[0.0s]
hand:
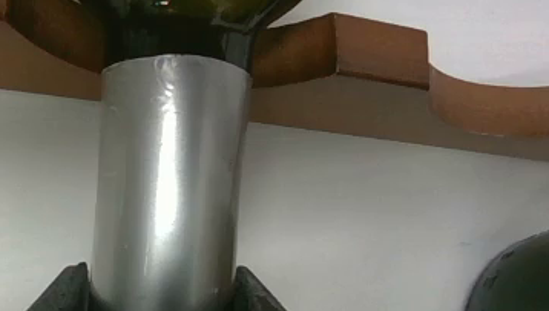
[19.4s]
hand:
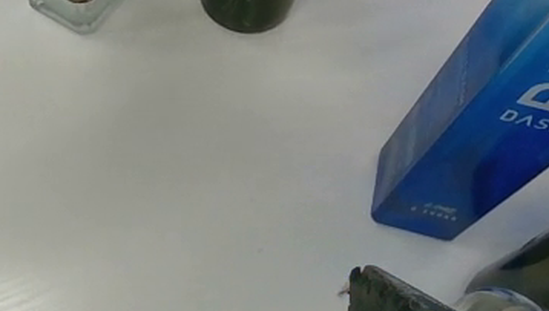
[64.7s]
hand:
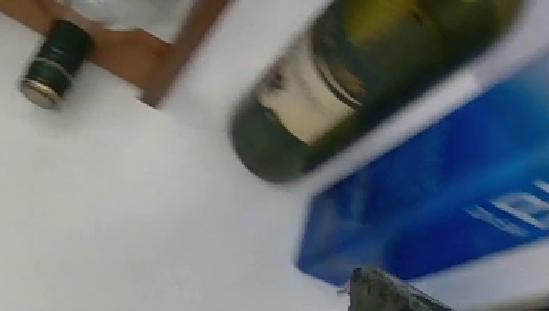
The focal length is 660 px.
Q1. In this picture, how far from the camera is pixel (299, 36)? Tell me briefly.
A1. I'd estimate 38.7 cm.

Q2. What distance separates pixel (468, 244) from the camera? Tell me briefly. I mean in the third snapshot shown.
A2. I'd estimate 35.4 cm.

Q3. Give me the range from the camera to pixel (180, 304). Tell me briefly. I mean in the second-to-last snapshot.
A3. Maybe 41.2 cm.

